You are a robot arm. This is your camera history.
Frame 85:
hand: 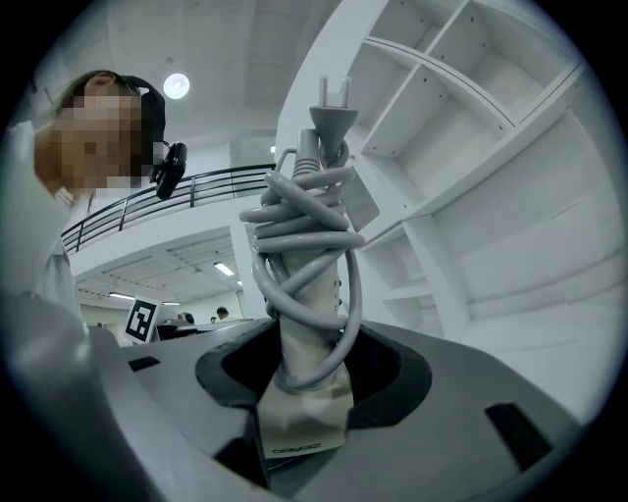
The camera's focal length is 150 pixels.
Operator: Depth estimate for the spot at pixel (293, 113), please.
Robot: 1.37 metres
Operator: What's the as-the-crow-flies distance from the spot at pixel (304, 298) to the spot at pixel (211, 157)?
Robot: 3.71 metres
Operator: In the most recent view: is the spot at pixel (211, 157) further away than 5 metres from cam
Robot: No
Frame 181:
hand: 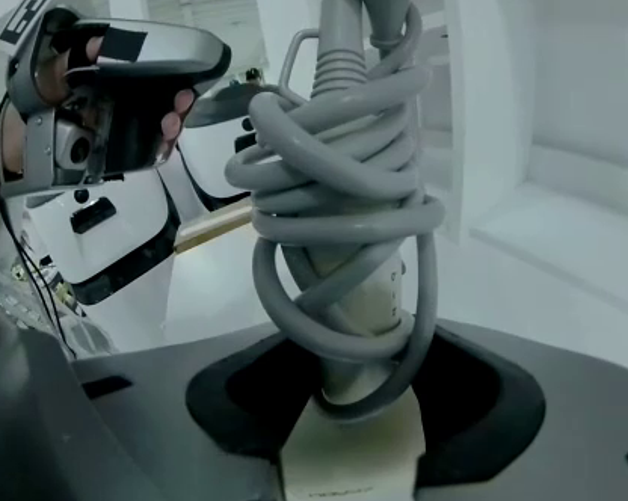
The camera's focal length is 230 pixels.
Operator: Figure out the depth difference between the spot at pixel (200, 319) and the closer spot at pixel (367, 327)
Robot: 0.20 metres
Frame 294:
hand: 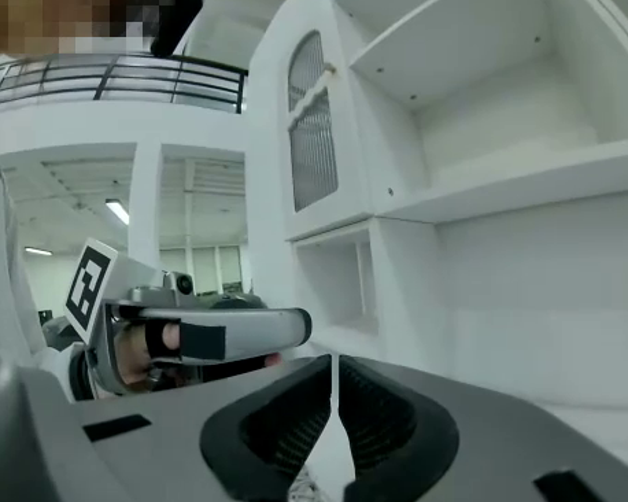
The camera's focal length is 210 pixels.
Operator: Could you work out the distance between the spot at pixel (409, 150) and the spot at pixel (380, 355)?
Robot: 0.44 metres
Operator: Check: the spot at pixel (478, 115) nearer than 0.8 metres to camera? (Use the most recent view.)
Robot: Yes
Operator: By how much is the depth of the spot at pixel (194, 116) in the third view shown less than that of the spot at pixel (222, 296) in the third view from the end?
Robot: 2.57 metres
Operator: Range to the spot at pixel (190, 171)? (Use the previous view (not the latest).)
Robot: 0.83 metres
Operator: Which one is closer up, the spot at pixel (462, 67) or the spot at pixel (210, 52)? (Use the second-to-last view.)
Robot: The spot at pixel (210, 52)
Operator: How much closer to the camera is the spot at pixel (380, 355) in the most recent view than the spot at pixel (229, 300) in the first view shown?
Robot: 3.85 metres
